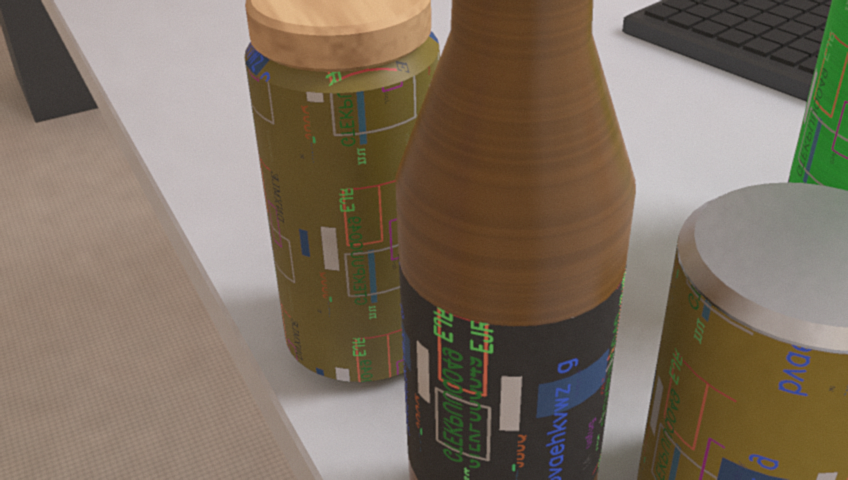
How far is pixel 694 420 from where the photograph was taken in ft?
0.876

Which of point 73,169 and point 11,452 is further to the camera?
point 73,169

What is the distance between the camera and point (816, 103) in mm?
376

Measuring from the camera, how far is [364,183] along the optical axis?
311 millimetres

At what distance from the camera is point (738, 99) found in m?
0.556

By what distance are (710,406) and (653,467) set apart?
0.047 m

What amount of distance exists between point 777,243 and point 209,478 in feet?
4.029

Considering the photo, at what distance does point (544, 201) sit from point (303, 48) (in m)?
0.112

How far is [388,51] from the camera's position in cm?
29.0

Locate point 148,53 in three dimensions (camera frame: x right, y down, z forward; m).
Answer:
(-0.185, -0.125, 0.626)

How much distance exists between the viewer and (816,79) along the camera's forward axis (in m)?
0.377

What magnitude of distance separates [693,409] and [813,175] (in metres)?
0.162

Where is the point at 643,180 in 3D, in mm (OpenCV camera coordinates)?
(114, -31, 487)

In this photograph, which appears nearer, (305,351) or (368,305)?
(368,305)

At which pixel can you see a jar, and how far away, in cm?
(337,168), 30.6 cm

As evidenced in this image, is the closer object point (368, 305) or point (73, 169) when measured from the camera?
point (368, 305)

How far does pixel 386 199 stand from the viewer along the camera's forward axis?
12.49 inches

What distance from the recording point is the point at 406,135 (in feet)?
1.010
